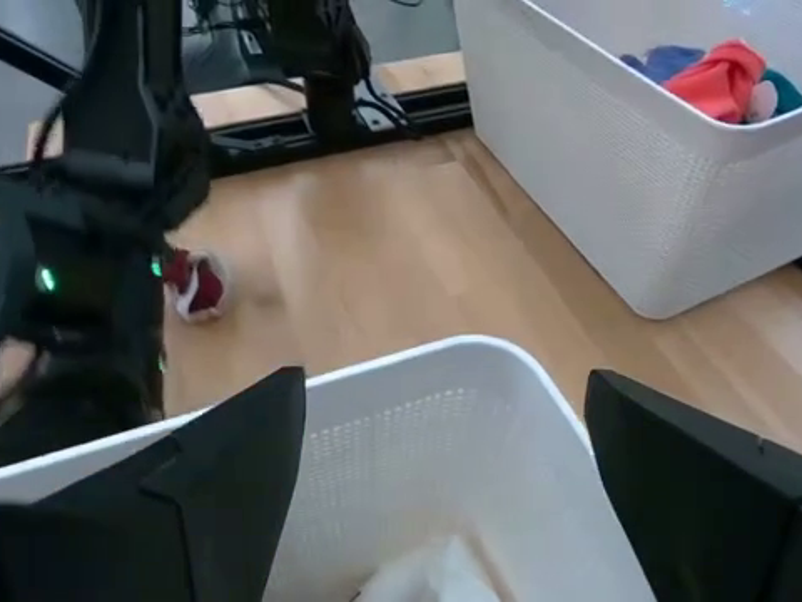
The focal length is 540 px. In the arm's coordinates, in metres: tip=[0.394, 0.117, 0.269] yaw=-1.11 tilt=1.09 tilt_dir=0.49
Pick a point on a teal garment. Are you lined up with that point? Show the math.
Teal garment: at (791, 94)
Going straight down, the gripper lands: below the picture
Error right in the picture ~ 0.272 m
Error up in the picture ~ 0.319 m
Picture right, in the arm's axes = (cos(yaw), sin(yaw)) = (cos(-1.11), sin(-1.11)) = (0.445, -0.896)
Picture up, in the arm's axes = (-sin(yaw), cos(yaw)) = (0.896, 0.445)
Move = error right * picture right + error up * picture up = 0.272 * (0.445, -0.896) + 0.319 * (0.896, 0.445) = (0.407, -0.102) m
New position = tip + move = (0.394, 0.117) + (0.407, -0.102) = (0.801, 0.015) m
Distance to move = sqrt(0.407**2 + (-0.102)**2) = 0.420 m
Lined up (within 0.02 m)? 0.420 >= 0.02, so no
